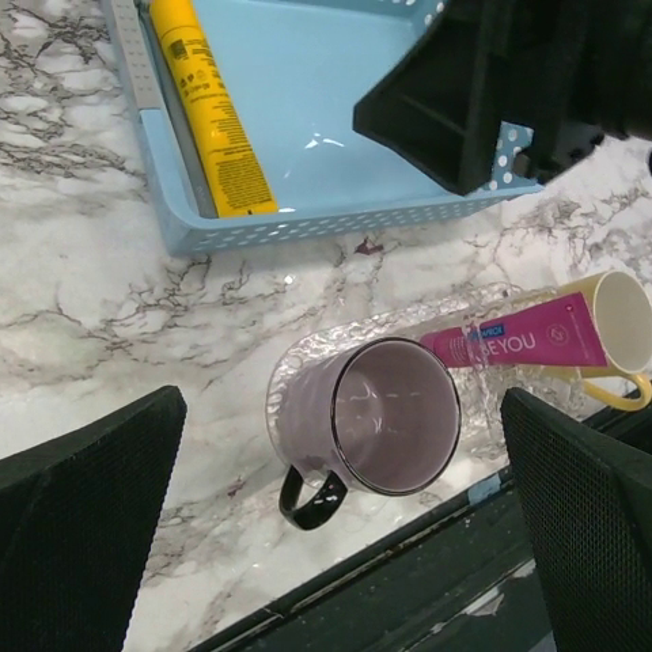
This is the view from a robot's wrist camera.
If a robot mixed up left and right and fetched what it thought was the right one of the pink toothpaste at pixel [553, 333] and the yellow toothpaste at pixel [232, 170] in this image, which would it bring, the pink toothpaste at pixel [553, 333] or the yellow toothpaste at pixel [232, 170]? the yellow toothpaste
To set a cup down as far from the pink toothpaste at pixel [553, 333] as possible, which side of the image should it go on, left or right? left
